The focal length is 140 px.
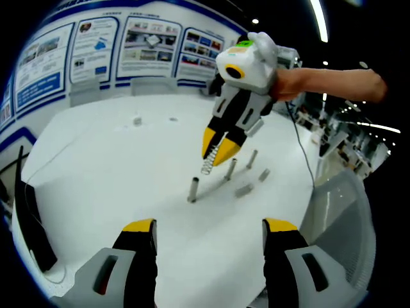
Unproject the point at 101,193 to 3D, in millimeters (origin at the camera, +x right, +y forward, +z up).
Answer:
(-209, 204, -73)

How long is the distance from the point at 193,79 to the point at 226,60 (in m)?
2.577

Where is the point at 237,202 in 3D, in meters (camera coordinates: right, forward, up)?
(0.064, 0.273, -0.097)

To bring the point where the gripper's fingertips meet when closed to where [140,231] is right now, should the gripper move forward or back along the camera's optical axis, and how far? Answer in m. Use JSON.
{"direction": "back", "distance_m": 0.045}

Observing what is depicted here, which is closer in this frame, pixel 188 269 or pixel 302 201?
pixel 188 269

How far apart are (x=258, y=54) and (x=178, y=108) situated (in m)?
0.669

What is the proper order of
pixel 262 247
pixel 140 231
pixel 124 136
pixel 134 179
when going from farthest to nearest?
pixel 124 136 > pixel 134 179 > pixel 262 247 > pixel 140 231

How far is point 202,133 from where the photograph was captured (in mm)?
516

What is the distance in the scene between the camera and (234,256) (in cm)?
17.4

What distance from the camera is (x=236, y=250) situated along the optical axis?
0.604 ft

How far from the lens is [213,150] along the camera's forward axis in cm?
21.1

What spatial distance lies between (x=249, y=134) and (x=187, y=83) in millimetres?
2522

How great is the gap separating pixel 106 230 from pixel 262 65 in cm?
32.8

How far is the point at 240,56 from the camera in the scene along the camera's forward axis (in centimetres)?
12.3

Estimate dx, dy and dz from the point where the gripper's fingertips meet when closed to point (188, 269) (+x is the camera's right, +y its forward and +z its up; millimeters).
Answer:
(-30, 29, -103)

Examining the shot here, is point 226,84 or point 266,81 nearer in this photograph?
point 266,81

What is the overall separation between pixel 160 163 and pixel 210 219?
183mm

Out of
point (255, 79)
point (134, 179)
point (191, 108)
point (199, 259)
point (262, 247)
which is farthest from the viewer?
point (191, 108)

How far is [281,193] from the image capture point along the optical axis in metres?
0.319

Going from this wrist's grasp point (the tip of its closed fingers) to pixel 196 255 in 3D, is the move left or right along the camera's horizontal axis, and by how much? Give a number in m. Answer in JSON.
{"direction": "left", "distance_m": 0.020}

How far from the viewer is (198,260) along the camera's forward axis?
16.0cm

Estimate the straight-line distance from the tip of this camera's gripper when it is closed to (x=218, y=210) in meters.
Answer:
0.141

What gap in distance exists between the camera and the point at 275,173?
0.400m

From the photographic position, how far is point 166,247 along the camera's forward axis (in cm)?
16.8

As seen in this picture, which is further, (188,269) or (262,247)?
(262,247)

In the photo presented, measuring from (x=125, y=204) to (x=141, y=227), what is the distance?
17.3cm

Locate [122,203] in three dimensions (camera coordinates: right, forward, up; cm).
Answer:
(-15.6, 20.6, -8.6)
